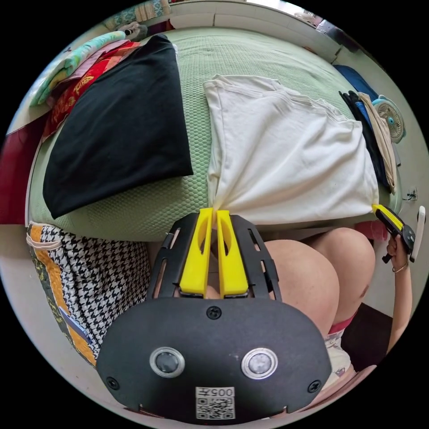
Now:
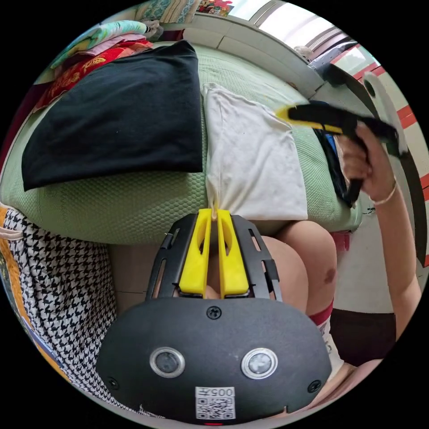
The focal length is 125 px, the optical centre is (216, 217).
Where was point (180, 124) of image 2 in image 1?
[161, 130]
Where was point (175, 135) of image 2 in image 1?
[158, 144]
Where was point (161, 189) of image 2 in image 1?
[161, 196]
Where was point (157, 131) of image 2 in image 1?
[141, 146]
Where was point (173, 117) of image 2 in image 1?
[153, 125]
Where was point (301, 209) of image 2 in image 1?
[325, 201]
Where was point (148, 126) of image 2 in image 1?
[132, 143]
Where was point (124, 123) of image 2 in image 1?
[112, 147]
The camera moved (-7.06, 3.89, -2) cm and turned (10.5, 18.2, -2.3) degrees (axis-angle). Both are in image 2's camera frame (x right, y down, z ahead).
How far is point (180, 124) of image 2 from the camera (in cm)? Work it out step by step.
In image 1: (161, 130)
Lens distortion: too large to triangulate
Depth by eye ~ 16.4 cm
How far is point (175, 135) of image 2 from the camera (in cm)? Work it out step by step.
In image 1: (158, 144)
Lens distortion: too large to triangulate
Depth by eye ~ 16.3 cm
